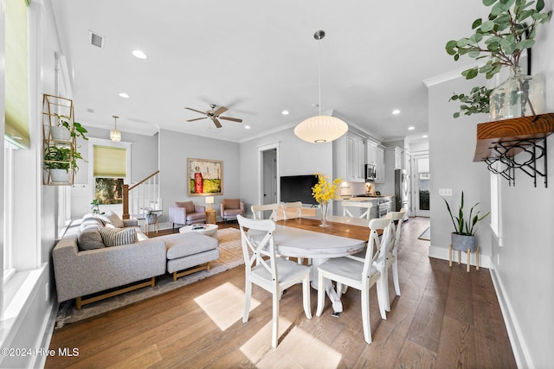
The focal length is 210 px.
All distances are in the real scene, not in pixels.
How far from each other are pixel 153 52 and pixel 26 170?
1.93 metres

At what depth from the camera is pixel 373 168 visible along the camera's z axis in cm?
624

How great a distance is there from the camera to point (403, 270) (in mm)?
2873

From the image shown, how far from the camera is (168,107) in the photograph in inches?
175

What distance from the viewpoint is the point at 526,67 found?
50.4 inches

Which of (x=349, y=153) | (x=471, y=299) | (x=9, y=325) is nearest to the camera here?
(x=9, y=325)

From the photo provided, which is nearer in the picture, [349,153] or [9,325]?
[9,325]

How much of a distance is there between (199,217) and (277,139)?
3.01m

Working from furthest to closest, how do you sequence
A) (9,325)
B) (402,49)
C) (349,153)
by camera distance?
(349,153)
(402,49)
(9,325)

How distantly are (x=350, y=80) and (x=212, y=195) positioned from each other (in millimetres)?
5163

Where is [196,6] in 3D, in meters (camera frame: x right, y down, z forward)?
(-0.74, -1.65, 1.94)

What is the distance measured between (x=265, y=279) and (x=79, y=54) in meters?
3.55

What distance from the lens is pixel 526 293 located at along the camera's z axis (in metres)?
1.31

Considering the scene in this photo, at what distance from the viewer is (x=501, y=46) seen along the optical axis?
3.22ft

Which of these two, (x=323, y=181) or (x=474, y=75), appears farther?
(x=323, y=181)

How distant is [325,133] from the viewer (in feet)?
8.77

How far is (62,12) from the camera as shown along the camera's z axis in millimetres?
2035

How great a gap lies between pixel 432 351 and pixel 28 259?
295cm

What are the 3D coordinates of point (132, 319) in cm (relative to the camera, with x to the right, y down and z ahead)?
(-129, 121, 187)

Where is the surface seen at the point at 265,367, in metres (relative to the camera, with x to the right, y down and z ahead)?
(-0.08, 1.21, 1.38)

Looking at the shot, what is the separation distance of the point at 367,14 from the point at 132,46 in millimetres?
2655

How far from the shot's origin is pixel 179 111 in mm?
4641

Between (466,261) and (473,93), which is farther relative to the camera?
(466,261)
